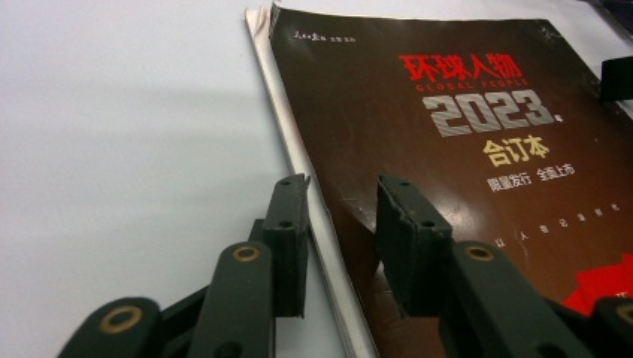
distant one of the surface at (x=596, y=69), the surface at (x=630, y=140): The surface at (x=596, y=69)
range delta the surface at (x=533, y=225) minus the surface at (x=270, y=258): 7.0cm
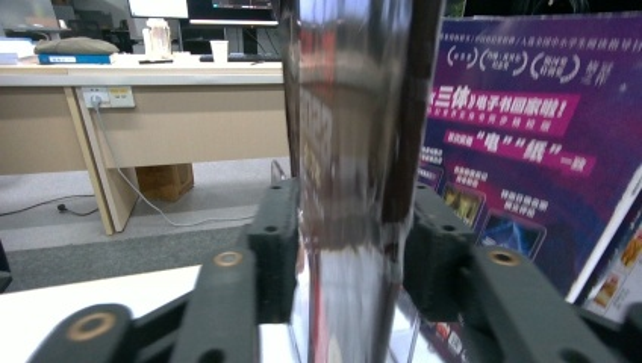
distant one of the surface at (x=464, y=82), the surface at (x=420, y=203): The surface at (x=464, y=82)
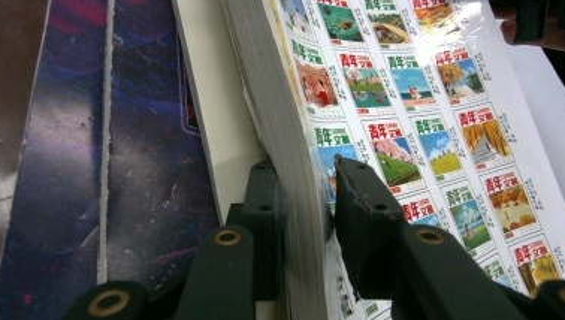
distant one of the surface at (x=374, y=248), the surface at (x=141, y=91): The surface at (x=141, y=91)
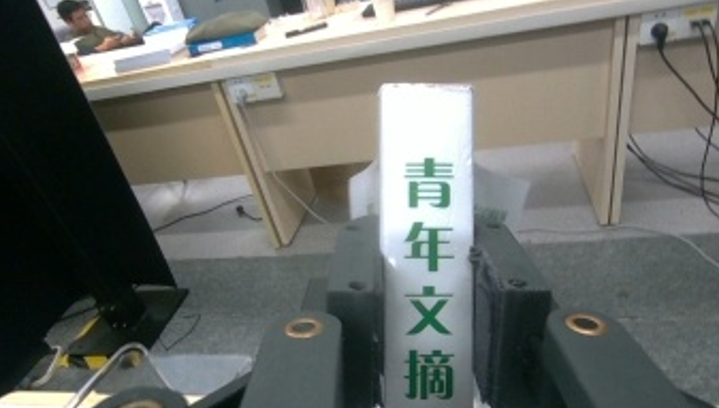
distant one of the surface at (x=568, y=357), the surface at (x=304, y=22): The surface at (x=304, y=22)
